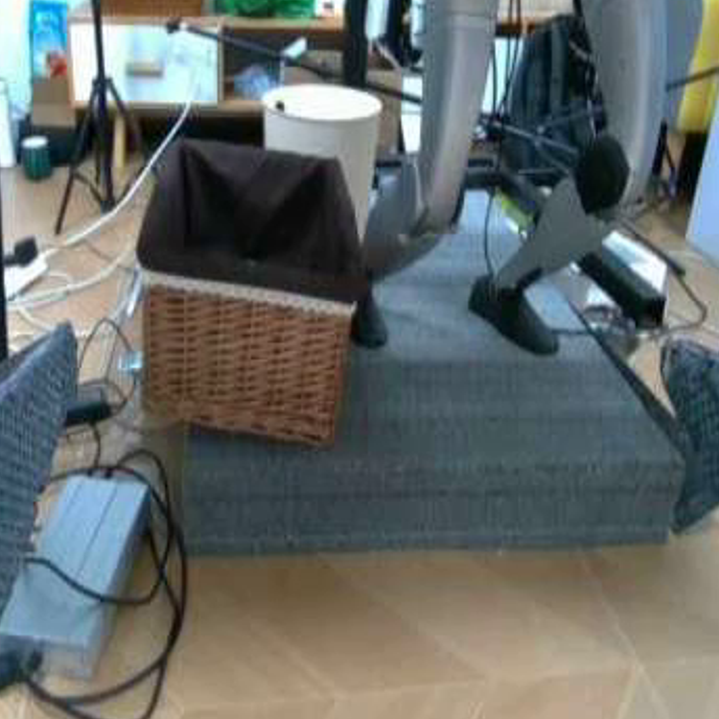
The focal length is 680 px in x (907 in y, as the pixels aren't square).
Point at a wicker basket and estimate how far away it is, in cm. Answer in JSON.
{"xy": [243, 356], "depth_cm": 98.4}
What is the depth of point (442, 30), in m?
0.96
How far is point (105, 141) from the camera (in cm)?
212.9
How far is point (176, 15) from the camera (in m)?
2.20
